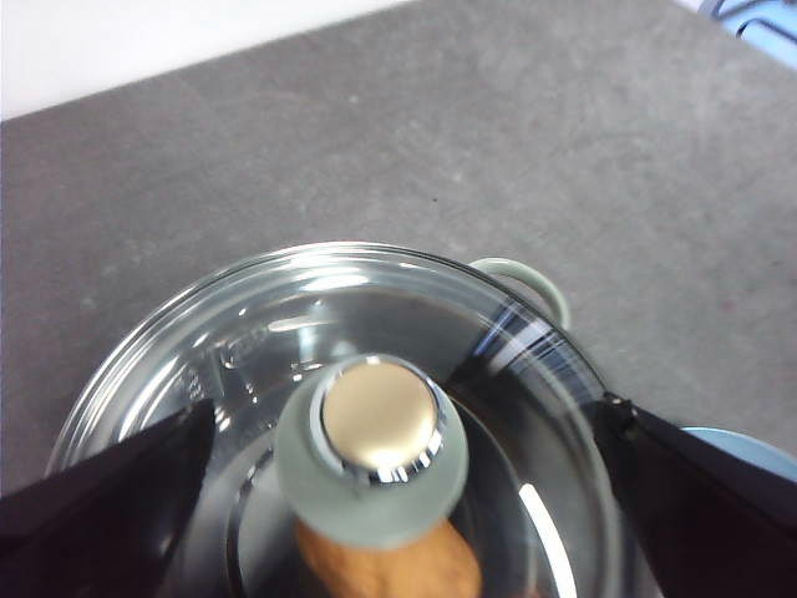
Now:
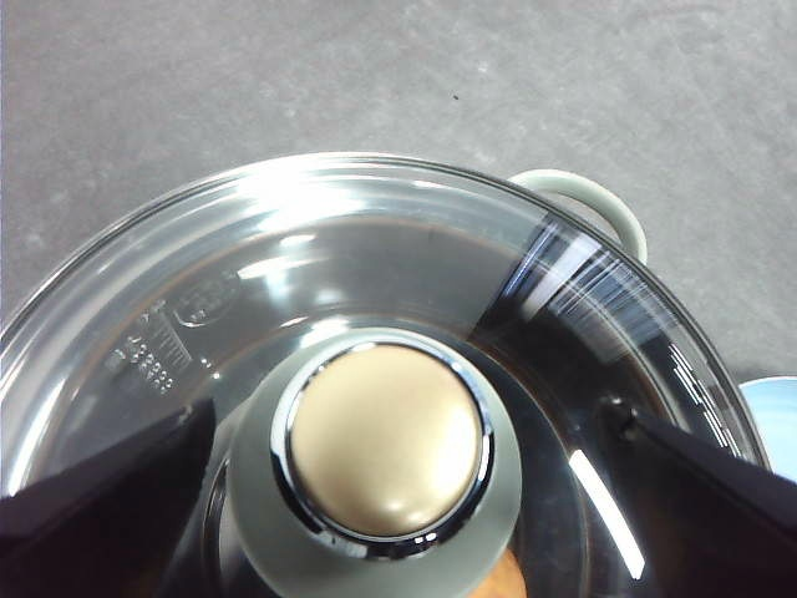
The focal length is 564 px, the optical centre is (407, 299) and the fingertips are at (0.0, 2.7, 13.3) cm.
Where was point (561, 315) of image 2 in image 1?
[507, 367]
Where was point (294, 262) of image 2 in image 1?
[309, 320]
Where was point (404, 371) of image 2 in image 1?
[393, 379]
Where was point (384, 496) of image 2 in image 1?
[377, 446]
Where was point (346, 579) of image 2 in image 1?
[351, 509]
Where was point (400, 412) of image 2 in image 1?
[390, 402]
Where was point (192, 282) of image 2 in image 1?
[235, 331]
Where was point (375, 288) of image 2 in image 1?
[370, 344]
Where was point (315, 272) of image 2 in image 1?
[324, 329]
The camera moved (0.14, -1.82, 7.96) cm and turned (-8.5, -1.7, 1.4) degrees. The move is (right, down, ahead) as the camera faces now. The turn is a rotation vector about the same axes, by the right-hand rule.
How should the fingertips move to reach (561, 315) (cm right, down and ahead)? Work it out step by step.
In image 1: (507, 367)
Lens distortion: small
With the camera's turn undone = (507, 367) rotated by (8.5, 1.7, -1.4) degrees = (524, 280)
Disparity in x = 524 - 561 = -37 px
Pixels from centre = 524 - 407 = 117 px
Depth = (focal length · move right - pixels from centre · move ahead) / disparity = (564 · 0.14 - 117 · 7.96) / (-37) = (78.96 - 931.32) / (-37) = -852.36 / (-37) = 23.0 cm
Right of the camera = (x - centre x) · depth / focal length = (561 - 407) · 23.0 / 564 = 6.3 cm
Down from the camera = (y - centre y) · depth / focal length = (315 - 299) · 23.0 / 564 = 0.7 cm
From the fingertips = (right, down, depth) - fingertips = (6.3, 0.7, 23.0) - (0.0, 2.7, 13.3) = (6.3, -2.0, 9.7) cm
Between the fingers? no
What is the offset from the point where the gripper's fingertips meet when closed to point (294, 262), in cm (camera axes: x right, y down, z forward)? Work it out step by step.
In image 1: (309, 320)
Lens distortion: small
With the camera's turn undone = (309, 320) rotated by (8.5, 1.7, -1.4) degrees = (325, 238)
Disparity in x = 325 - 294 = 31 px
Pixels from centre = 325 - 407 = -82 px
Depth = (focal length · move right - pixels from centre · move ahead) / disparity = (564 · 0.14 - (-82) · 7.96) / 31 = (78.96 - (-652.72)) / 31 = 731.68 / 31 = 23.6 cm
Right of the camera = (x - centre x) · depth / focal length = (294 - 407) · 23.6 / 564 = -4.7 cm
Down from the camera = (y - centre y) · depth / focal length = (262 - 299) · 23.6 / 564 = -1.5 cm
From the fingertips = (right, down, depth) - fingertips = (-4.7, -1.5, 23.6) - (0.0, 2.7, 13.3) = (-4.7, -4.2, 10.3) cm
Between the fingers? no
